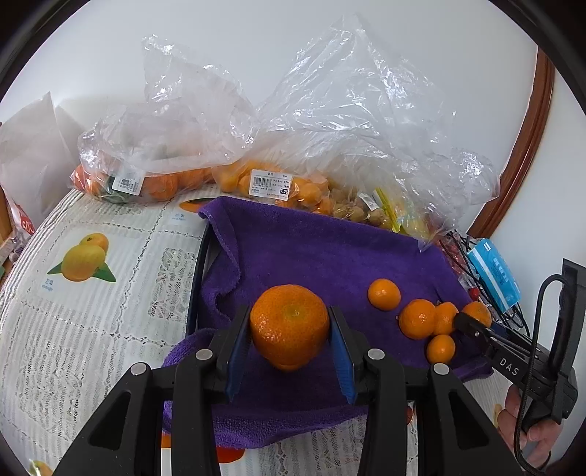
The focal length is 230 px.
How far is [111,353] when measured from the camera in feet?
0.374

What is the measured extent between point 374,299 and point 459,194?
14.0cm

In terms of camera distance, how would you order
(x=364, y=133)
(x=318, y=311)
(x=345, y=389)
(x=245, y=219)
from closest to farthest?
(x=345, y=389) < (x=318, y=311) < (x=364, y=133) < (x=245, y=219)

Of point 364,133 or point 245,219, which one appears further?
point 245,219

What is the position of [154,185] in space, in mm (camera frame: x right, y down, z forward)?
(-158, -80, 221)

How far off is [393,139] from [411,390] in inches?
6.07

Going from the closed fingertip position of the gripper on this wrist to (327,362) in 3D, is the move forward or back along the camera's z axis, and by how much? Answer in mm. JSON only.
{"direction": "forward", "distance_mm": 33}

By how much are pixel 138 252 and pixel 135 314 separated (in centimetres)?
6.9

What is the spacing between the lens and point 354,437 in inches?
4.86

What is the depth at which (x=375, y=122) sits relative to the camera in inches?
5.20

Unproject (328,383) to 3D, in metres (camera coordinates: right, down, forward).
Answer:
(0.030, 0.099, 0.150)

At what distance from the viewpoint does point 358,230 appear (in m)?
0.274

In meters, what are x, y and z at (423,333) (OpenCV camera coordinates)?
(0.135, 0.080, 0.187)

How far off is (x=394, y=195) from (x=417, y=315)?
179mm

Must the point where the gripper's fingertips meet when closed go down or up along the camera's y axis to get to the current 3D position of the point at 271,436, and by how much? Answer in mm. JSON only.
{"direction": "down", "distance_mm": 65}

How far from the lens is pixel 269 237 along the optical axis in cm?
24.6

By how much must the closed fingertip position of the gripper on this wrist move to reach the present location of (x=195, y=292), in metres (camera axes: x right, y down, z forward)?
(-0.064, -0.009, 0.013)

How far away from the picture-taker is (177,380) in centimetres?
5.9

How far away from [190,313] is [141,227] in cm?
14.1

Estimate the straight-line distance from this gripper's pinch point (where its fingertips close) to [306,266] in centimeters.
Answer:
11.1

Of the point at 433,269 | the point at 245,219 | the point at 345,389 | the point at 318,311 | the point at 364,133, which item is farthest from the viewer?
the point at 433,269

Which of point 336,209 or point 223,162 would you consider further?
point 336,209

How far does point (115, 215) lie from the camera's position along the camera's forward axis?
20.4cm

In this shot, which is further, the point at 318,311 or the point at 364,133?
the point at 364,133

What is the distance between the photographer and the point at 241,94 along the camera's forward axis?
15.3 centimetres

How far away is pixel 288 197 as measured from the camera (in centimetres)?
29.6

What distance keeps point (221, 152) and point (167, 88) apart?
0.300ft
